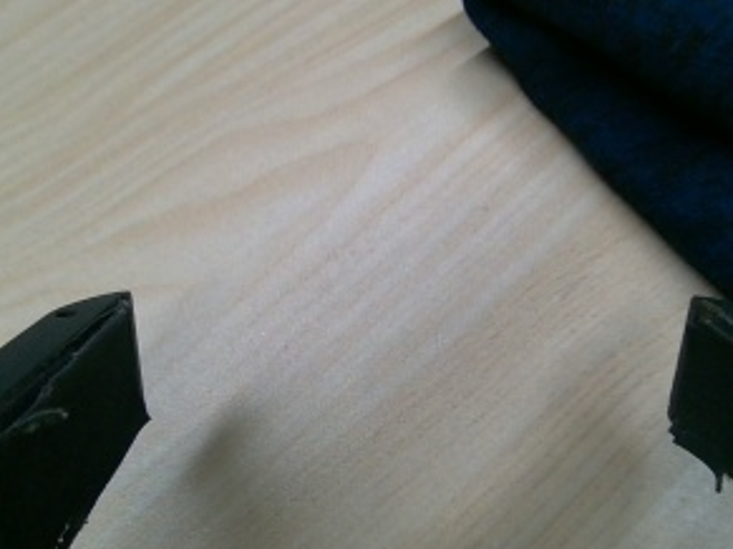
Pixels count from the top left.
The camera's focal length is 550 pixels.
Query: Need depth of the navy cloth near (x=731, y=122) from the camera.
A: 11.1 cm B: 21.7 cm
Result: A
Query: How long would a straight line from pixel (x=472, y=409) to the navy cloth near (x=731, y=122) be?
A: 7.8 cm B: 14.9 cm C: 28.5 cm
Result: A
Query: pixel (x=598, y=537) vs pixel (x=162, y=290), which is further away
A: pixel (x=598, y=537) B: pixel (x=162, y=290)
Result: B
